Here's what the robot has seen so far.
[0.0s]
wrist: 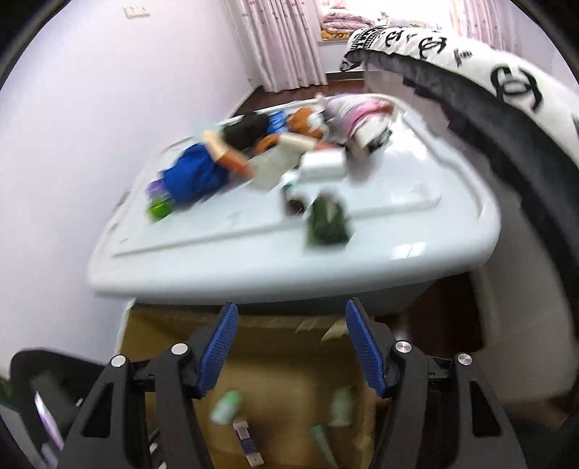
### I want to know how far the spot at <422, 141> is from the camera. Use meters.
0.275 metres

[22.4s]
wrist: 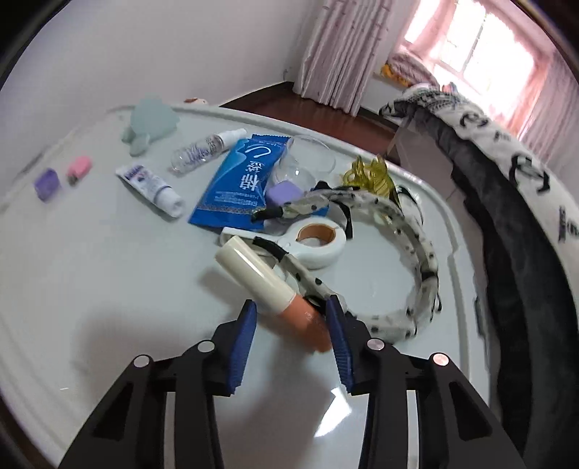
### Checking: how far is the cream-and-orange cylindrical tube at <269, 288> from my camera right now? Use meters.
0.109 metres

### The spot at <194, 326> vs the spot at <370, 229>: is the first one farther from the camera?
No

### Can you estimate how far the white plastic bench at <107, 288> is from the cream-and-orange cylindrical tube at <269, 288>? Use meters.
0.113 metres

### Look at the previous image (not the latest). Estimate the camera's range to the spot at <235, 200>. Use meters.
0.280 metres

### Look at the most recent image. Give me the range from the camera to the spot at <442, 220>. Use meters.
0.256 metres

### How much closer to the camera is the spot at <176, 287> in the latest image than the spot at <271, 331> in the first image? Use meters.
0.113 metres

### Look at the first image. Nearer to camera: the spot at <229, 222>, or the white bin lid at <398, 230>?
The white bin lid at <398, 230>

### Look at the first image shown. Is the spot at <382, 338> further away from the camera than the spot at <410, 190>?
No

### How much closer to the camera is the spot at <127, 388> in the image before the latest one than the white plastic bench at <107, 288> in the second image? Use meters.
0.063 metres

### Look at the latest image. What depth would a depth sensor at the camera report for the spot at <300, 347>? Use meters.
0.126 metres

